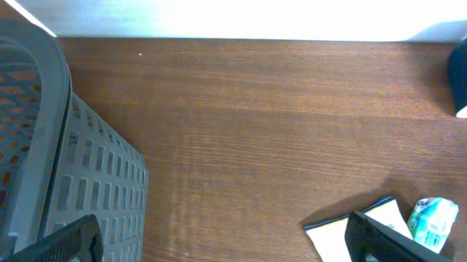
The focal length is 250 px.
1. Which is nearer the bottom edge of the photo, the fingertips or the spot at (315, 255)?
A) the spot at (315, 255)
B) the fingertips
A
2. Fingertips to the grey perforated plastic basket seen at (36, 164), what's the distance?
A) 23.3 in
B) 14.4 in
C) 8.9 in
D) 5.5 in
D
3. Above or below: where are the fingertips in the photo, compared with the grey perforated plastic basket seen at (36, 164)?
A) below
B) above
A
